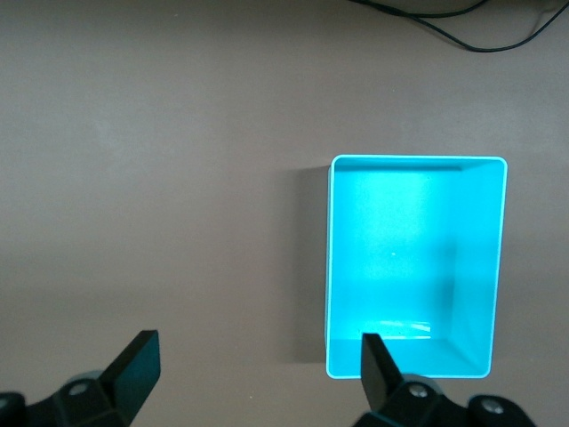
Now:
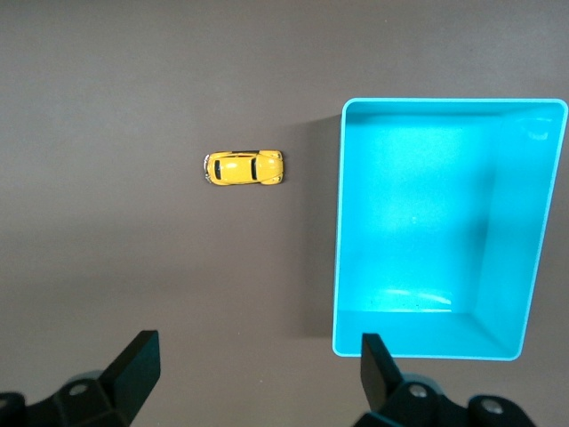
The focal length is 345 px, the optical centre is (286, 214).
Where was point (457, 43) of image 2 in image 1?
[448, 114]
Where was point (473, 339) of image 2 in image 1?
[449, 365]
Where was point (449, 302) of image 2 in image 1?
[428, 330]
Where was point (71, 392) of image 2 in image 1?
on the gripper
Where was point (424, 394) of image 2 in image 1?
on the gripper
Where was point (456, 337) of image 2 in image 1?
[435, 362]
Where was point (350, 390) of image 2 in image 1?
[334, 412]
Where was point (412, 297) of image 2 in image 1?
[397, 325]
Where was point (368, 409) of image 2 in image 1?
on the gripper
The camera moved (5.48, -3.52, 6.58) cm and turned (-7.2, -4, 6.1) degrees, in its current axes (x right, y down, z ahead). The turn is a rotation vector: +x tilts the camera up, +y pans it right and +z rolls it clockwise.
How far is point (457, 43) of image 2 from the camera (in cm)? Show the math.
Match in image 1: (448, 114)
Lens distortion: small
Corrected for the turn = (448, 114) rotated by (7.2, 4, -6.1) degrees = (472, 40)
Disparity in x = 472 − 457 = 15 px
Pixels from centre = 472 − 286 = 186 px
Depth = (focal length × move right − pixels from centre × move ahead) / disparity = (345 × 5.48 − 186 × 6.58) / 15 = (1890.6 − 1223.88) / 15 = 666.72 / 15 = 44.4 cm
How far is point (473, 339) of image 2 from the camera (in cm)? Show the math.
Match in image 1: (449, 365)
Lens distortion: small
Corrected for the turn = (449, 365) rotated by (7.2, 4, -6.1) degrees = (485, 301)
Disparity in y = 301 − 339 = -38 px
Pixels from centre = 301 − 214 = 87 px
Depth = (focal length × move down − pixels from centre × move ahead) / disparity = (345 × (-3.52) − 87 × 6.58) / (-38) = (-1214.4 − 572.46) / (-38) = -1786.86 / (-38) = 47.0 cm
